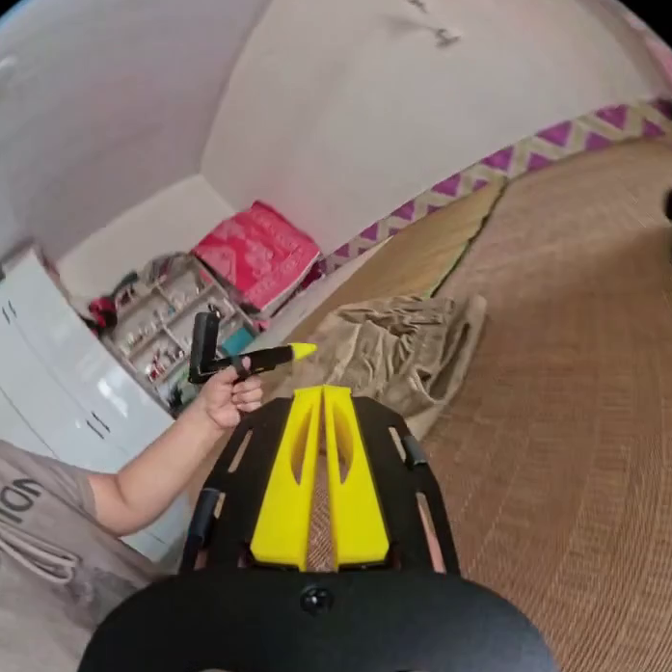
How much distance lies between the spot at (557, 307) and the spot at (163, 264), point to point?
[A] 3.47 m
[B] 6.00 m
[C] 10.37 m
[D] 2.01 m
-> [A]
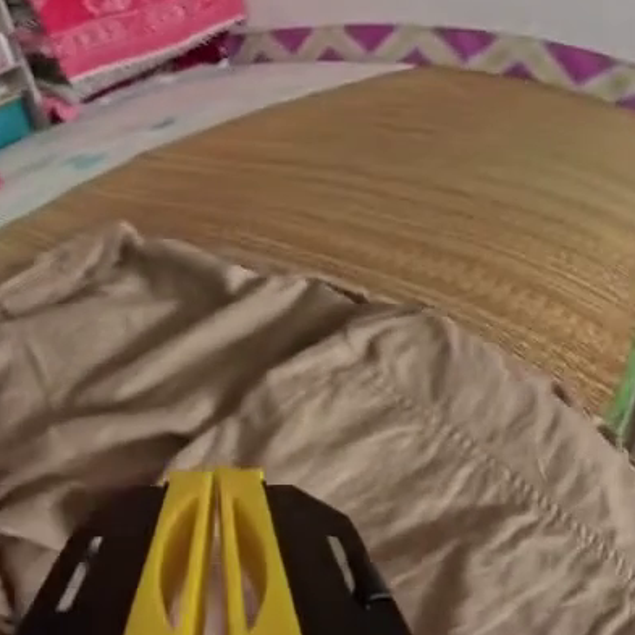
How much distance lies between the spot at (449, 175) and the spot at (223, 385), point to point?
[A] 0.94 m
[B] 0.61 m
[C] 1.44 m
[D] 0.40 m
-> [B]
